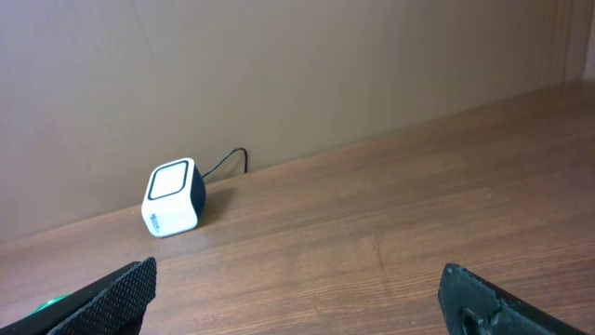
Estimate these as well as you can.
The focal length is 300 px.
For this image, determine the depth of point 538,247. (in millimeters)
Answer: Approximately 287 millimeters.
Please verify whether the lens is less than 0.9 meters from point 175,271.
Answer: Yes.
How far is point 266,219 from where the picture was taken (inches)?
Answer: Approximately 18.7 inches.
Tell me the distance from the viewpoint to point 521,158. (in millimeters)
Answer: Approximately 415 millimeters.
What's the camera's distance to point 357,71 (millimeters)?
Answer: Approximately 570 millimeters.
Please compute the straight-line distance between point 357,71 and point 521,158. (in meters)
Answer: Approximately 0.302 meters.
